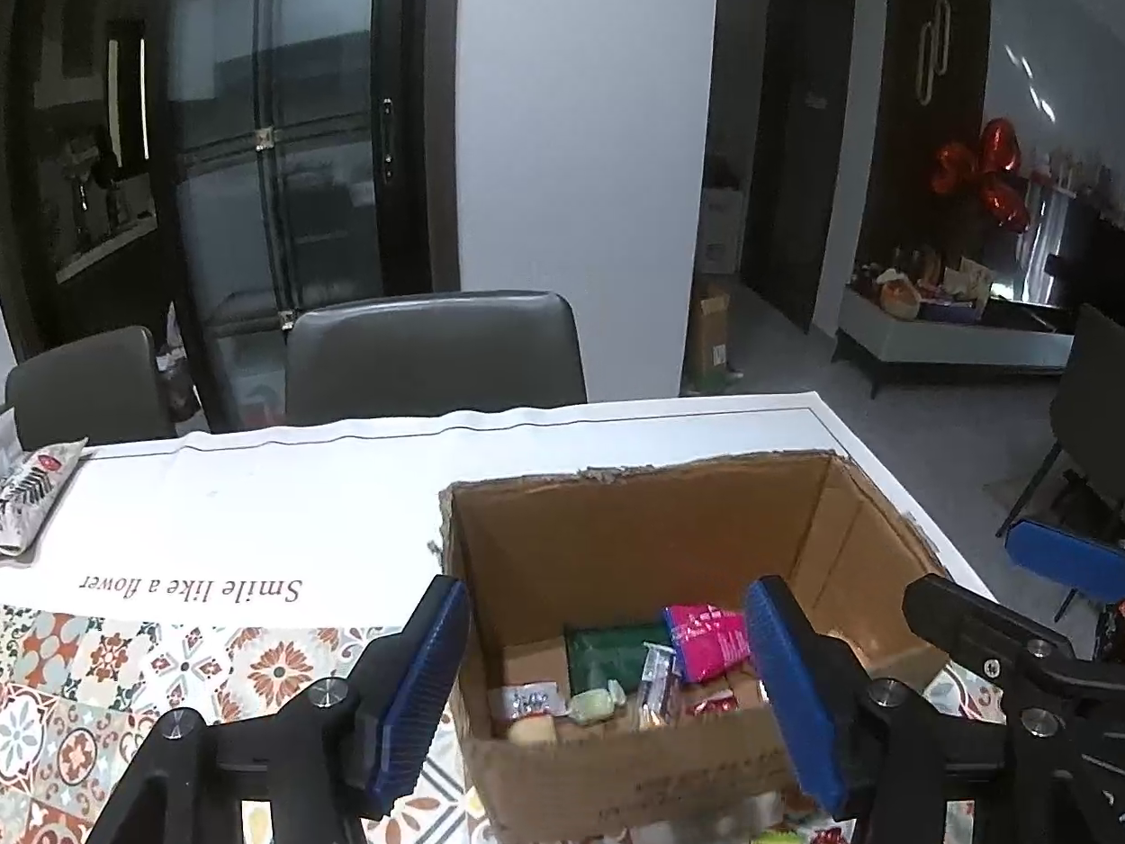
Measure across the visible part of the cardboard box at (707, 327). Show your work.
Physical size ≈ 28.3 cm
Edge pixels: (706, 376), (709, 280)
Apparent size = √((709 - 706)² + (376 - 280)²) = 96 px
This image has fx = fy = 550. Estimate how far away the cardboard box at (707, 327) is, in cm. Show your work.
Depth = focal length × physical size / apparent size = 550 × 28.3 / 96 = 162.1 cm
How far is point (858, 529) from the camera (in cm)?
30.5
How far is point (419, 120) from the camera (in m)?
1.070
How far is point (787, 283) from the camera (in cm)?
302.1
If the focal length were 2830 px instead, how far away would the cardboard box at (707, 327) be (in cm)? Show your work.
Depth = focal length × physical size / apparent size = 2830 × 28.3 / 96 = 834.3 cm
